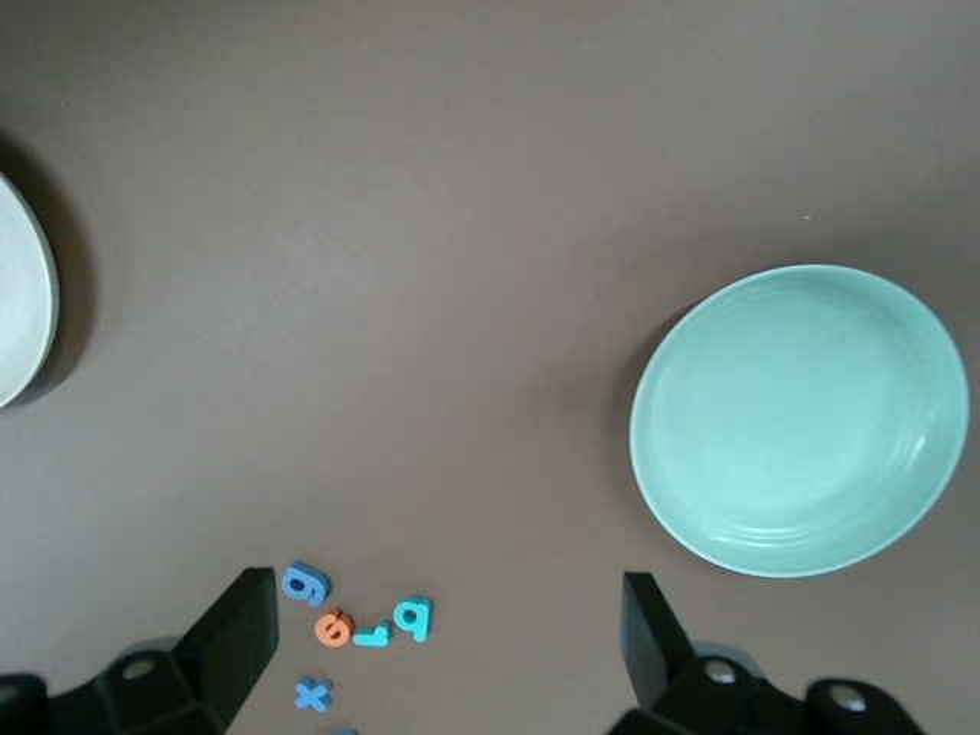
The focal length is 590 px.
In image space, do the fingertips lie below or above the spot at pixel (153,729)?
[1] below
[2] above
[2]
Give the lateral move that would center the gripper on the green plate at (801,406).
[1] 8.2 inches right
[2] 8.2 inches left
[1]
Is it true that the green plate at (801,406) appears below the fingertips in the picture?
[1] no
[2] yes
[1]
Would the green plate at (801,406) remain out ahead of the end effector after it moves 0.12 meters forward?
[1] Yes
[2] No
[1]
